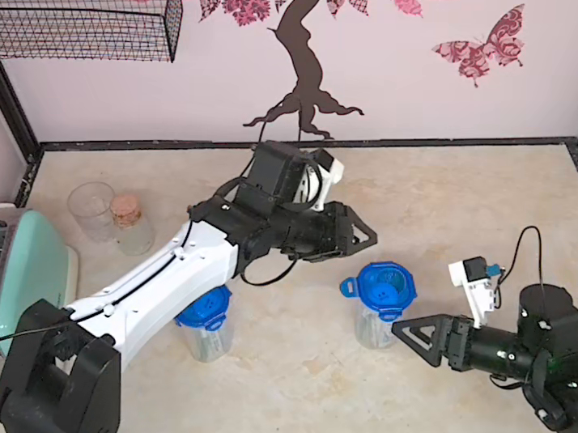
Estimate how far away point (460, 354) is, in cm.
72.4
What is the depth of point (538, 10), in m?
1.074
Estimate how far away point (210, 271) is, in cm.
59.3
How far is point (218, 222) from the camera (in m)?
0.621
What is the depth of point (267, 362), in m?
0.933
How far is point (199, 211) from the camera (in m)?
0.632
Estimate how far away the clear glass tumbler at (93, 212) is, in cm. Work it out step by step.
Edge pixels: (93, 180), (93, 243)
Real size ~ 11.7 cm
Size in pixels = 243 - 180 = 63 px
Focal length ~ 590 px
Depth = focal length * real size / size in pixels = 590 * 11.7 / 63 = 109.6 cm
